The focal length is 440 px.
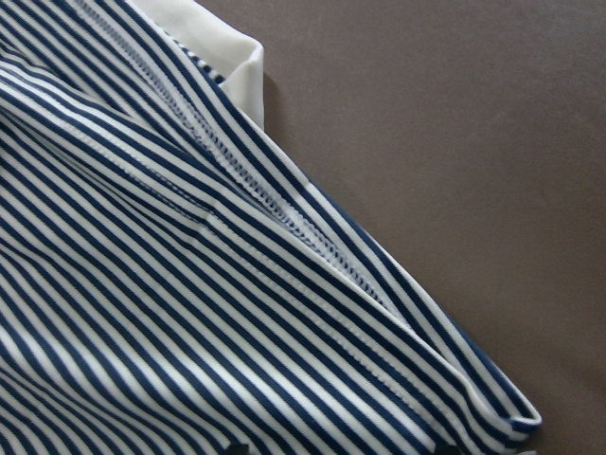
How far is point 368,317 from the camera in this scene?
156mm

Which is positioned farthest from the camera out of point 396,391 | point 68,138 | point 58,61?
point 58,61

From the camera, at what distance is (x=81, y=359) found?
0.539ft

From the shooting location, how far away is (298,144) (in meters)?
0.182

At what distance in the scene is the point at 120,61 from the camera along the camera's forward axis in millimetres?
189

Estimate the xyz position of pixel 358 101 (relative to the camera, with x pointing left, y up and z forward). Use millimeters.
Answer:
(-22, 52, 182)

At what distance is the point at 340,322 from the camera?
6.27 inches

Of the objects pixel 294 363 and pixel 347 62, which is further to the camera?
pixel 347 62

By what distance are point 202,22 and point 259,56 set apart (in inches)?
1.38

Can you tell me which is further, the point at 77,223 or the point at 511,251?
the point at 77,223

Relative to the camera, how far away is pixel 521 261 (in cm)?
15.9

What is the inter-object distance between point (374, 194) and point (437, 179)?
0.082ft

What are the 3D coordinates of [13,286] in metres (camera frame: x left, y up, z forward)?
(0.121, -0.025, 0.182)

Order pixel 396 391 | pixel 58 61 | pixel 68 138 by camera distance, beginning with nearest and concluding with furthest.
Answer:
pixel 396 391 < pixel 68 138 < pixel 58 61

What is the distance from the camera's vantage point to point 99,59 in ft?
0.630

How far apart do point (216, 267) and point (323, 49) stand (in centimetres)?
10.3

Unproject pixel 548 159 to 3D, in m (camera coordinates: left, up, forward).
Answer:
(-0.092, 0.025, 0.164)

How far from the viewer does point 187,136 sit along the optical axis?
174mm

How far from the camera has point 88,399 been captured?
0.160 m

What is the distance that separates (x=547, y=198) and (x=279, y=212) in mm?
100

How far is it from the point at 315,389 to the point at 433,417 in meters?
0.041

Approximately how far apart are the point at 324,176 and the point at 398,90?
47 millimetres

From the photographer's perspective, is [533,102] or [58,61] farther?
[58,61]
